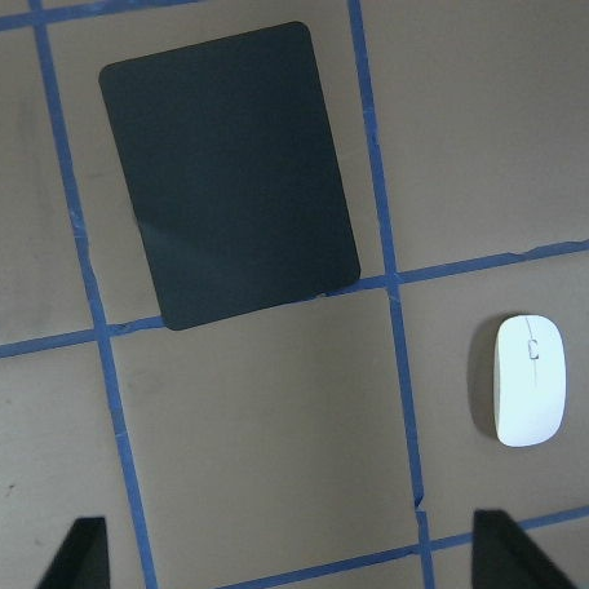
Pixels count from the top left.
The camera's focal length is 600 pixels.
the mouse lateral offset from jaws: right by 224 millimeters
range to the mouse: 493 millimeters
